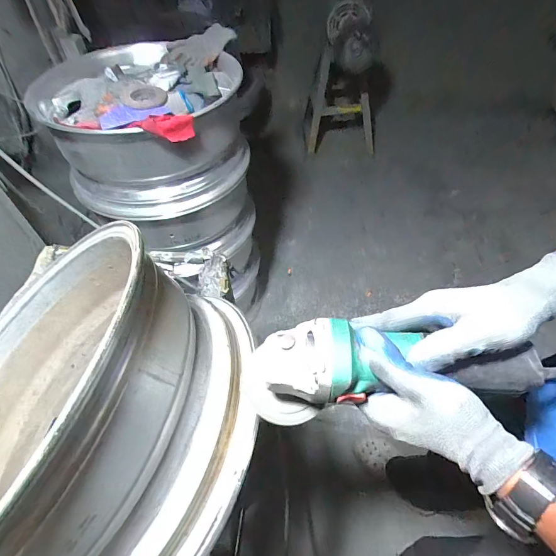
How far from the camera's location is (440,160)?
2010mm

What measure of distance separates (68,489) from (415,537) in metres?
0.980

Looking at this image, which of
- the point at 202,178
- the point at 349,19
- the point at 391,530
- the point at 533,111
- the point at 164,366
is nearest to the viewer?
the point at 164,366

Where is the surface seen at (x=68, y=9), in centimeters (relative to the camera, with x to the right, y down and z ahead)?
(-56.7, -72.7, 94.2)

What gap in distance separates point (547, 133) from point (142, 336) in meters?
2.208

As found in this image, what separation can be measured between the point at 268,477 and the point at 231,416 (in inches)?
31.21

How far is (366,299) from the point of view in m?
1.486

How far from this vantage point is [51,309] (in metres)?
0.547

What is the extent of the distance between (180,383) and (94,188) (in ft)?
2.183

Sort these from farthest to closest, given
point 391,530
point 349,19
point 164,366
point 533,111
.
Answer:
1. point 533,111
2. point 349,19
3. point 391,530
4. point 164,366

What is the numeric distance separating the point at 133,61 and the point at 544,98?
6.352ft

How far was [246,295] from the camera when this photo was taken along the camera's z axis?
1.275 m

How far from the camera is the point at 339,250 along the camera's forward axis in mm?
1513

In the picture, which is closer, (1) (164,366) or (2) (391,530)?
(1) (164,366)

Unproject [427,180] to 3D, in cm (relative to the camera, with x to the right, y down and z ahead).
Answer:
(84.9, -55.2, 198.1)

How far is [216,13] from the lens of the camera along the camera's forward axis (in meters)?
1.630

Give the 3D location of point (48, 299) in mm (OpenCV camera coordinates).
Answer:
(-356, 34, 540)

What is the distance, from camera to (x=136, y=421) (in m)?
0.300

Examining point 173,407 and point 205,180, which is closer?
point 173,407

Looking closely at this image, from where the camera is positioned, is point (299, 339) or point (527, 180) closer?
point (299, 339)

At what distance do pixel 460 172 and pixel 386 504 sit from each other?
1719mm

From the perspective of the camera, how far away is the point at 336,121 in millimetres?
1755

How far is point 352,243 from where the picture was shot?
1524 millimetres
